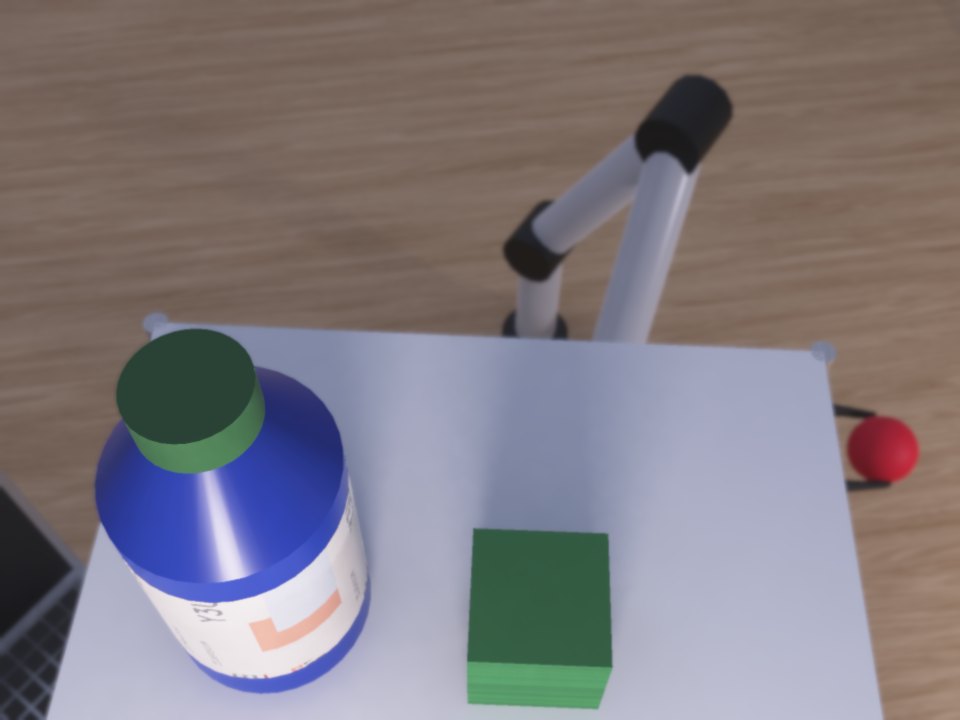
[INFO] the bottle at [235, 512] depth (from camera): 239 mm
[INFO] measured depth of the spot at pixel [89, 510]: 1015 mm
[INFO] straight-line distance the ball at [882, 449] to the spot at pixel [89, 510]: 730 mm
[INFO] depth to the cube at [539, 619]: 287 mm
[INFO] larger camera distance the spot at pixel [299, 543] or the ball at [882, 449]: the ball at [882, 449]
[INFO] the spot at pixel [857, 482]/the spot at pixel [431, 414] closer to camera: the spot at pixel [431, 414]
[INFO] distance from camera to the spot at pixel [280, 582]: 255 mm
